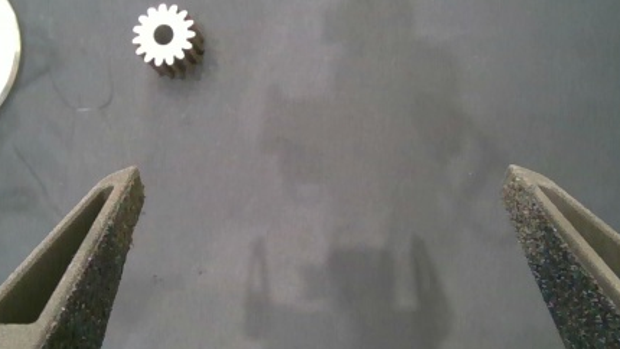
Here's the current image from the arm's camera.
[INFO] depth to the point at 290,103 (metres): 0.32
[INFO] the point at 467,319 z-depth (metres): 0.30
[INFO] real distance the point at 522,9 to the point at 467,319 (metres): 0.21
